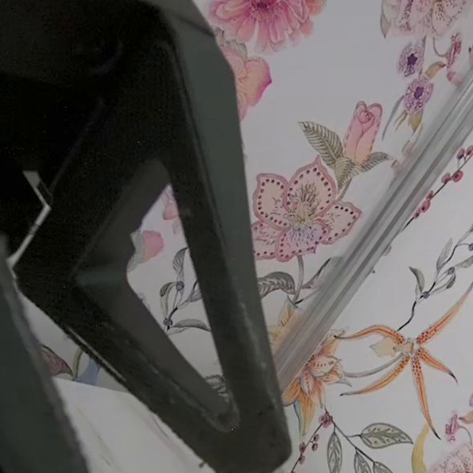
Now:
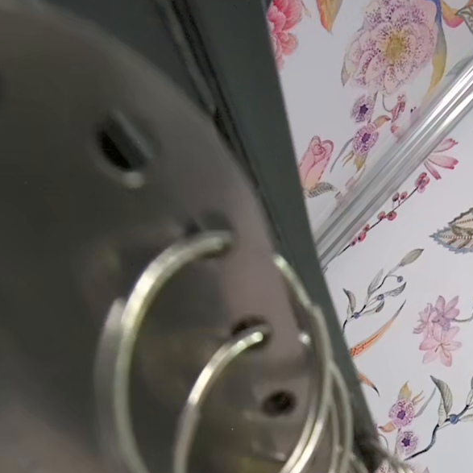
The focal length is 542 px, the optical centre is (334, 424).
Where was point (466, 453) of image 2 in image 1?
out of view
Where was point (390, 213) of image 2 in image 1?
[455, 174]
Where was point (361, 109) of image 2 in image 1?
[409, 61]
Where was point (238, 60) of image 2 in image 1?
moved
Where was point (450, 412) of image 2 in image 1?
out of view
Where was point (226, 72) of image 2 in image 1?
moved
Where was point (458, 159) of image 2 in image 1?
out of view
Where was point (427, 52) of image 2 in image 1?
out of view
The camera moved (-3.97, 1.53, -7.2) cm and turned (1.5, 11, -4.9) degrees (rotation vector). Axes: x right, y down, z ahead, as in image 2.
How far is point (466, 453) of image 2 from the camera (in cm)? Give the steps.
Same point in image 1: out of view, so can't triangulate
Estimated depth ≈ 69.8 cm
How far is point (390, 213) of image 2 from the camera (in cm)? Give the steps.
Same point in image 1: (455, 174)
Lens distortion: small, but non-square pixels can throw off triangulation
Estimated depth ≈ 83.8 cm
